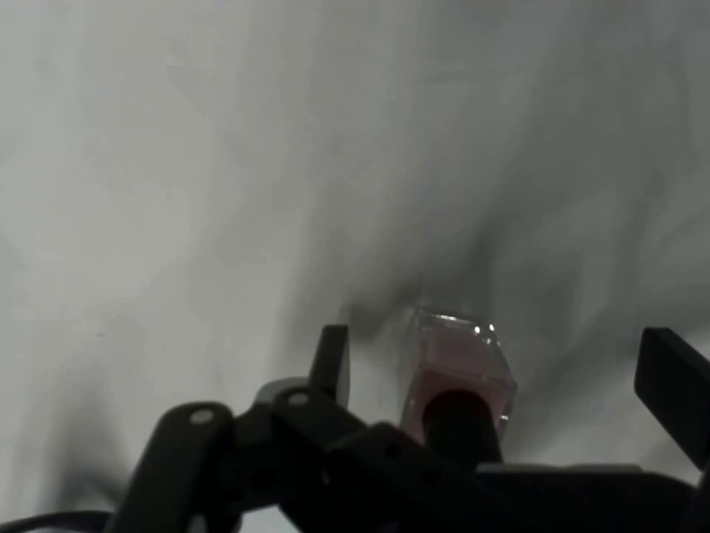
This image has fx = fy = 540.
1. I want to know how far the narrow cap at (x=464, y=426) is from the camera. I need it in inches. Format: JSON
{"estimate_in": 5.1}
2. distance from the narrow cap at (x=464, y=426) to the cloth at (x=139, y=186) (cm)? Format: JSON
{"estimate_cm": 12.2}
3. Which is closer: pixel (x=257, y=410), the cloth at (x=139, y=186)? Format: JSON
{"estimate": "pixel (x=257, y=410)"}
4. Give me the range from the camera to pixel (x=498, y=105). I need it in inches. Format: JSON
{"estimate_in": 6.2}
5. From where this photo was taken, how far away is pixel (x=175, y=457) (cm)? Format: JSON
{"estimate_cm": 9.8}
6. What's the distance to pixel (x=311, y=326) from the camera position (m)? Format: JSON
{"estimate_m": 0.182}
